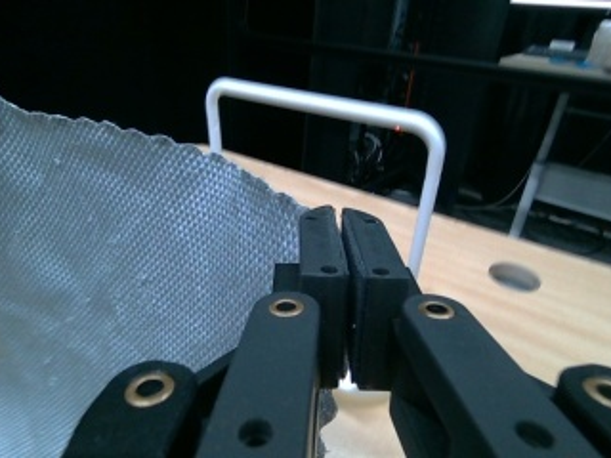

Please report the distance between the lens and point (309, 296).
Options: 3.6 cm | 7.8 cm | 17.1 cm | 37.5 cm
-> 7.8 cm
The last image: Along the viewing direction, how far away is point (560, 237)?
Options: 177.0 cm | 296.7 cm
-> 177.0 cm
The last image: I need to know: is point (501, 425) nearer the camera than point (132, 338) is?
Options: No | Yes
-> Yes
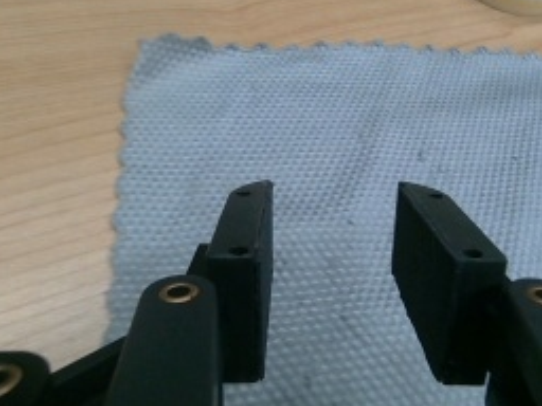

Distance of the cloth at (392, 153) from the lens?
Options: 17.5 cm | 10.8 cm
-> 17.5 cm
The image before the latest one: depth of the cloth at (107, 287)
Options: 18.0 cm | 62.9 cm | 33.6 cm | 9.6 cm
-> 18.0 cm
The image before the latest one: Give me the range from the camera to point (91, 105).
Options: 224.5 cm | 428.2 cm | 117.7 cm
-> 117.7 cm
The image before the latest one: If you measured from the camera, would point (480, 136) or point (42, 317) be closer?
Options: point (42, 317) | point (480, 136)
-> point (42, 317)
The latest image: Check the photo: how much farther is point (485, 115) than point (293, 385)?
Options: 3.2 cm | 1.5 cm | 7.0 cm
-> 7.0 cm
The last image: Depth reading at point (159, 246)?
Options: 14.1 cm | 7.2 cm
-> 14.1 cm
